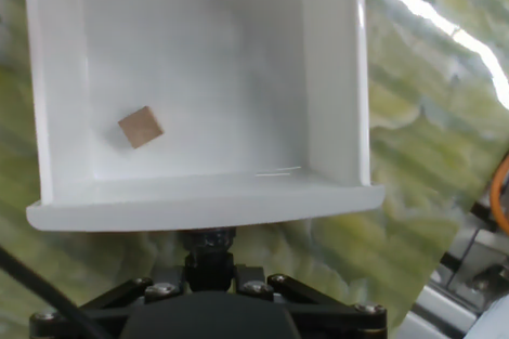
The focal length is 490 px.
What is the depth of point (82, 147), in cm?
25.7
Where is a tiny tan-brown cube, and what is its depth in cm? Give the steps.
Location: (140, 124)
Edge pixels: (125, 136), (155, 119)
Apparent size = √((155 - 125)² + (136 - 119)²) = 34 px
Actual size ≈ 2.1 cm
Distance = focal length × actual size / apparent size = 490 × 2.1 / 34 = 30.3 cm
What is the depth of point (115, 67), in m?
0.308
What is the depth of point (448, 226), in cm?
32.7
